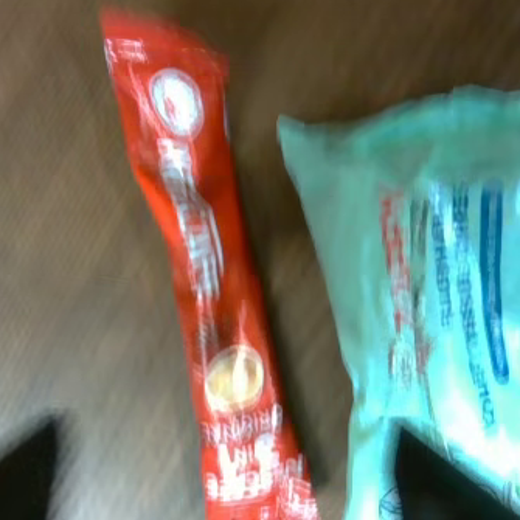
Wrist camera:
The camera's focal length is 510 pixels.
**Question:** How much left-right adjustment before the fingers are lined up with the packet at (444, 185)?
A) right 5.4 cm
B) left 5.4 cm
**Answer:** A

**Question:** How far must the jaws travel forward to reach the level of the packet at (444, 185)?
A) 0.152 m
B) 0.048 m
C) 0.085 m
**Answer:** B

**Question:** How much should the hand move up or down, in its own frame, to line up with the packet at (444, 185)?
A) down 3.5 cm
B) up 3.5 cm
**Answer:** B

